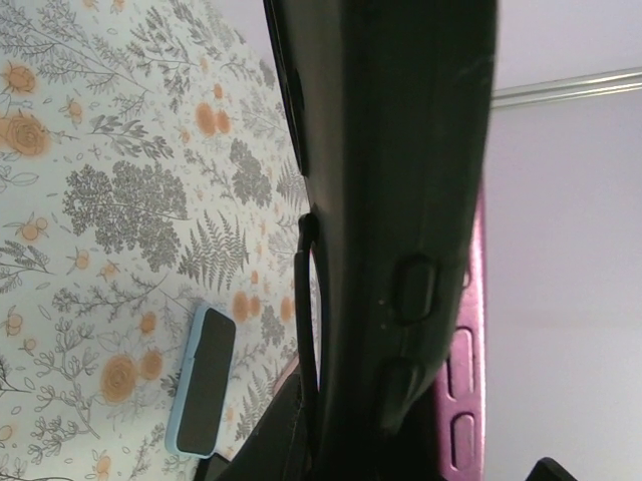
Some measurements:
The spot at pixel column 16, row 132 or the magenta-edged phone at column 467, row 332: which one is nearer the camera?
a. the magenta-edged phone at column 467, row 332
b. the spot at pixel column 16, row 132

a

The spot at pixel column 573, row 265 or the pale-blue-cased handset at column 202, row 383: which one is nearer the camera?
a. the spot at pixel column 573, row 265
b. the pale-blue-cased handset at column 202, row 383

b

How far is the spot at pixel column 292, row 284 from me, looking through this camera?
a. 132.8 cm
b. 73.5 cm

b

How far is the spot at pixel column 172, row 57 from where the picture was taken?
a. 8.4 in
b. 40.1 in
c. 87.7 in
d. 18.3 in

d

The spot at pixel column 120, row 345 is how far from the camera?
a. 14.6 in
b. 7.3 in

a

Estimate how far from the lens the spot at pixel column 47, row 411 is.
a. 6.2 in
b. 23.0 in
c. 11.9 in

c

